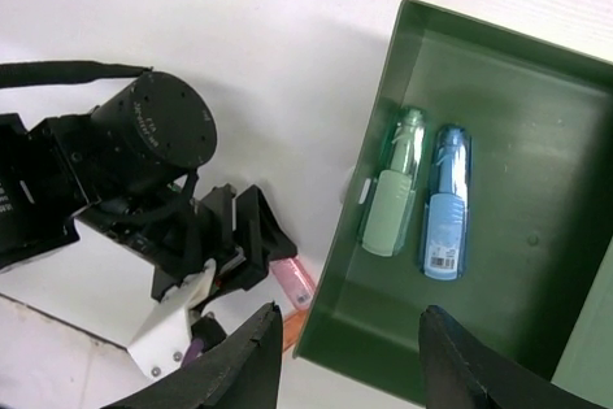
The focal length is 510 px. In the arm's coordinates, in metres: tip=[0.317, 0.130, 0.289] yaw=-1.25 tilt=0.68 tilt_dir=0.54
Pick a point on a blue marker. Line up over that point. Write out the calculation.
Blue marker: at (447, 207)
Spot straight below the gripper: (399, 227)
Error right in the image ≈ 0.026 m
Error up in the image ≈ 0.012 m
Image right, in the arm's axes = (cos(yaw), sin(yaw)) = (cos(-1.25), sin(-1.25)) = (0.315, -0.949)
Image up, in the arm's axes = (-sin(yaw), cos(yaw)) = (0.949, 0.315)
Move = error right × image right + error up × image up = 0.026 × (0.315, -0.949) + 0.012 × (0.949, 0.315) = (0.020, -0.021) m
Goal = tip + move = (0.317, 0.130) + (0.020, -0.021) = (0.337, 0.109) m
Distance to move = √(0.020² + (-0.021)²) = 0.029 m
Already lined up (within 0.02 m)? 0.029 ≥ 0.02, so no
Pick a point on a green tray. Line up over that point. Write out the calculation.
Green tray: at (562, 122)
Spot straight below the gripper: (399, 227)
Error right in the image ≈ 0.087 m
Error up in the image ≈ 0.058 m
Image right, in the arm's axes = (cos(yaw), sin(yaw)) = (cos(-1.25), sin(-1.25)) = (0.315, -0.949)
Image up, in the arm's axes = (-sin(yaw), cos(yaw)) = (0.949, 0.315)
Move = error right × image right + error up × image up = 0.087 × (0.315, -0.949) + 0.058 × (0.949, 0.315) = (0.082, -0.064) m
Goal = tip + move = (0.317, 0.130) + (0.082, -0.064) = (0.399, 0.066) m
Distance to move = √(0.082² + (-0.064)²) = 0.104 m
Already lined up (within 0.02 m)? 0.104 ≥ 0.02, so no
